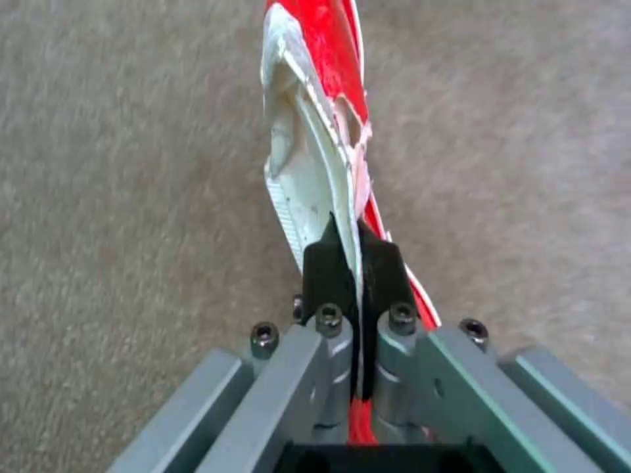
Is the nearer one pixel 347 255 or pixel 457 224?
pixel 347 255

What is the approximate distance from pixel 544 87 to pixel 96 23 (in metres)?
0.323

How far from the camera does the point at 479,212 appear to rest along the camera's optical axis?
0.728ft

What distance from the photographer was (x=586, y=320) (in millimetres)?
225

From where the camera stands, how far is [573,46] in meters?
0.274

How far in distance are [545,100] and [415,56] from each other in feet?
0.379

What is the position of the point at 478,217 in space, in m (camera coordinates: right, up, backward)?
(0.113, 0.011, -0.221)

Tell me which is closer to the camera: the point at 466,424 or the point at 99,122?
the point at 466,424

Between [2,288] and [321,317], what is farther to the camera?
[2,288]

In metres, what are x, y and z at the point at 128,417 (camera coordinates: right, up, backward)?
(-0.091, -0.065, -0.154)

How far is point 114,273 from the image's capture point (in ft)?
0.538

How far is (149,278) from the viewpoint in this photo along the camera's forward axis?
6.58 inches

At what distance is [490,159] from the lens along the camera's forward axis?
0.760 ft

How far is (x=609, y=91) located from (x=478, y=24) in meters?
0.130

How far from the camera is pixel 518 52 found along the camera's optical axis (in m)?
0.258

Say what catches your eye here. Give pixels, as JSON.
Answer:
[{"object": "pack", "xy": [315, 138]}]

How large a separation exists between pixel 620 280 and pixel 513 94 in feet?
0.433

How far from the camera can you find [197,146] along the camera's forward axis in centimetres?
18.5
